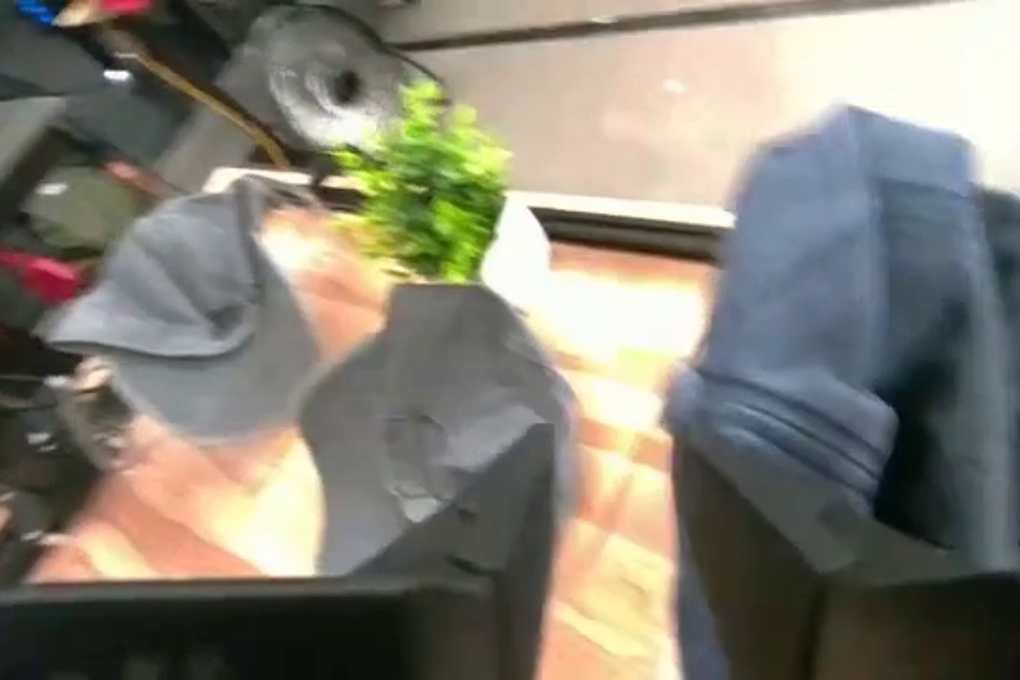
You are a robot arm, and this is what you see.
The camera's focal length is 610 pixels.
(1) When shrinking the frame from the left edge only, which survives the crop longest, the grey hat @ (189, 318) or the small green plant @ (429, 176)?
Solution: the small green plant
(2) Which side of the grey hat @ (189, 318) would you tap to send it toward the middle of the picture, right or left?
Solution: left
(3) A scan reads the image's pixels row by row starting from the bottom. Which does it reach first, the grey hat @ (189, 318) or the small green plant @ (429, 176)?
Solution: the grey hat
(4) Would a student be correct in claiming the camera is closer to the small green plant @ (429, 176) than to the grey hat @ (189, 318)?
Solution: yes
